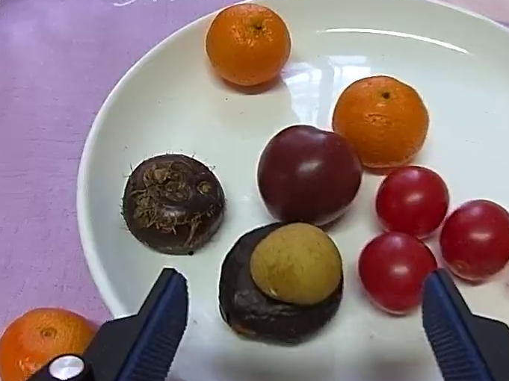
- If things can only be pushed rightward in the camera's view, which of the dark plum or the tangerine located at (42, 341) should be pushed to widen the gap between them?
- the dark plum
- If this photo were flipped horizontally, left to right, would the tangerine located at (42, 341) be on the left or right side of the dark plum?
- right
